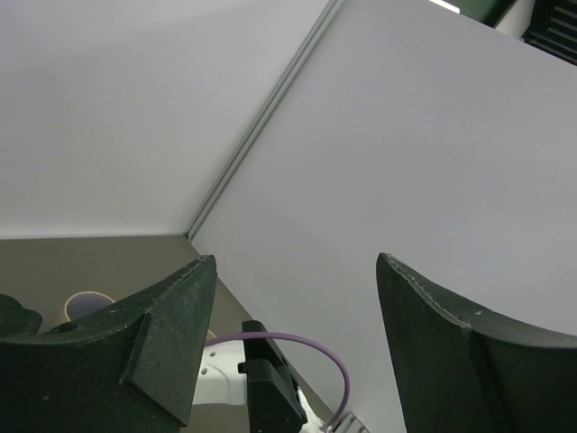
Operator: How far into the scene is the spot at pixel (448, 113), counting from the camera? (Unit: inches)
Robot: ~31.6 inches
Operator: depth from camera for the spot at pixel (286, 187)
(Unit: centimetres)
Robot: ~102.4 centimetres
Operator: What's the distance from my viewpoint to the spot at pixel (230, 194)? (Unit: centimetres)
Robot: ~113.2 centimetres
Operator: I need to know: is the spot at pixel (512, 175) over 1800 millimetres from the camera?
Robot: no
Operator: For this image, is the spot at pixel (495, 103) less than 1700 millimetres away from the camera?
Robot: yes
